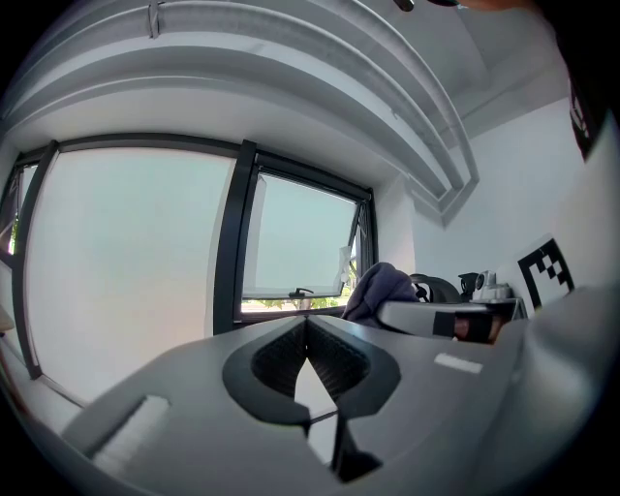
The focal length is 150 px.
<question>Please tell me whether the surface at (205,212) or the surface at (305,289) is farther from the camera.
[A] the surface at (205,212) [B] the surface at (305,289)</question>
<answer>B</answer>
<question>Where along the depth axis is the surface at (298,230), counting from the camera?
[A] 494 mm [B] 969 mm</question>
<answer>B</answer>
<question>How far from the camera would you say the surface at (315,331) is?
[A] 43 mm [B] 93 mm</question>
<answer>B</answer>
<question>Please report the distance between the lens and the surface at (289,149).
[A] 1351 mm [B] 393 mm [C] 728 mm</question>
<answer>C</answer>
